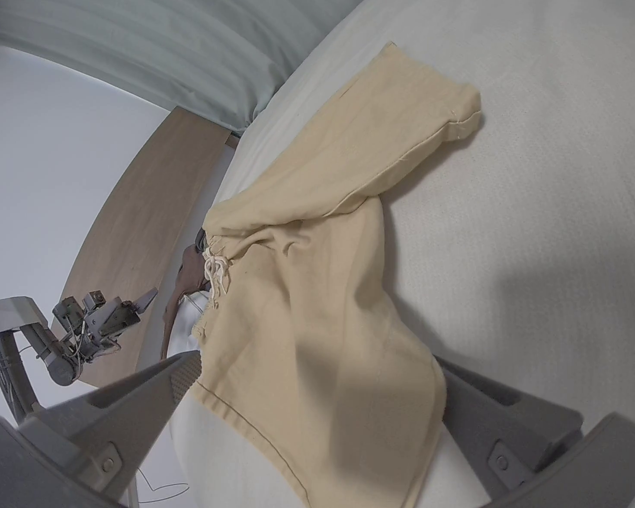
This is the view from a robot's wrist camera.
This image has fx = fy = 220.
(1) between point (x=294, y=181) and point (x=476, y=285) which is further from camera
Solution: Point (x=294, y=181).
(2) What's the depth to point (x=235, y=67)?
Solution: 88.4 cm.
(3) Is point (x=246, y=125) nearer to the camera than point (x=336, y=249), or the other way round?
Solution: Point (x=336, y=249).
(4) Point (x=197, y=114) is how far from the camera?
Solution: 110.6 cm.
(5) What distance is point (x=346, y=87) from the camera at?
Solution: 27.3 cm.
